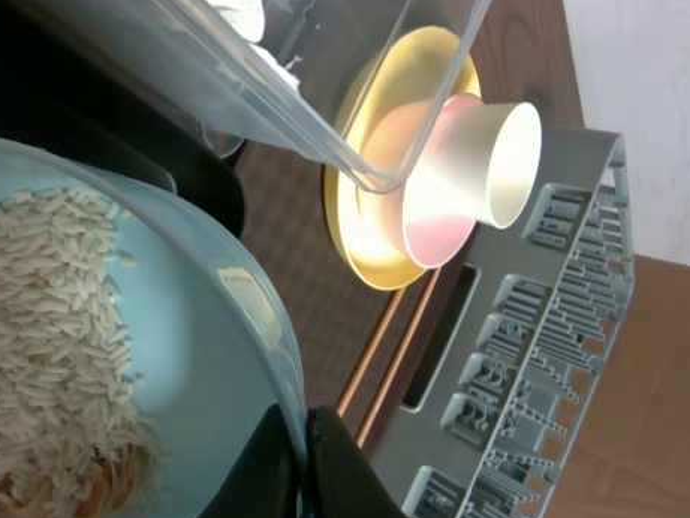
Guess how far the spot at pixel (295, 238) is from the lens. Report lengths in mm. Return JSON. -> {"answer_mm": 303}
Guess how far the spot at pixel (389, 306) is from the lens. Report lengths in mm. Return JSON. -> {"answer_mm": 418}
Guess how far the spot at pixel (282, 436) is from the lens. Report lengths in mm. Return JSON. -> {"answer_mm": 76}
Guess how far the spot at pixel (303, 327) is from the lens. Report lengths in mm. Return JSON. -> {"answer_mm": 333}
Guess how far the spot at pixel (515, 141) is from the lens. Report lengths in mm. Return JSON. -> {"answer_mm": 315}
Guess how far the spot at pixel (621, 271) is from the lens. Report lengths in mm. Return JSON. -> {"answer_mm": 770}
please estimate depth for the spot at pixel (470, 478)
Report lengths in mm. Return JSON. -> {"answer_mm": 424}
